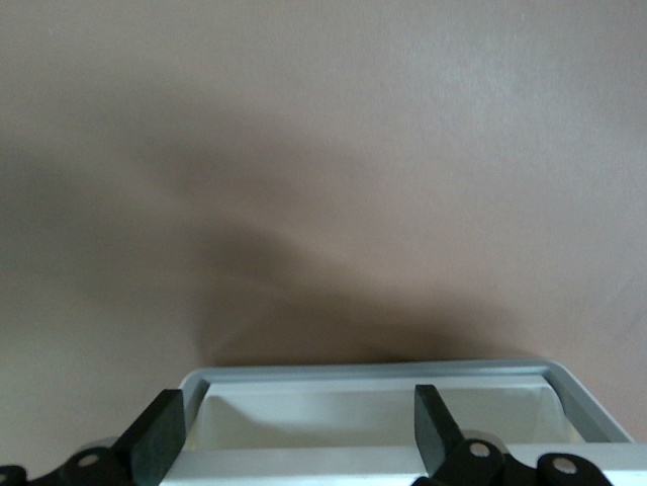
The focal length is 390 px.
The camera is separated from the tray at (x=374, y=415) by 285 mm.
The camera depth at pixel (x=392, y=440) is 289 mm.
A straight line from pixel (x=13, y=150) to the tray at (x=374, y=415) would be 304 mm long.
Pixel (x=406, y=348) and pixel (x=526, y=408) sit about 93 mm from each other.
Between pixel (x=392, y=440) and pixel (x=94, y=361), the distance is 243 mm.
From the lens, pixel (x=526, y=408) is about 279 mm away.
In camera coordinates, pixel (x=619, y=293) has a depth of 277 mm.
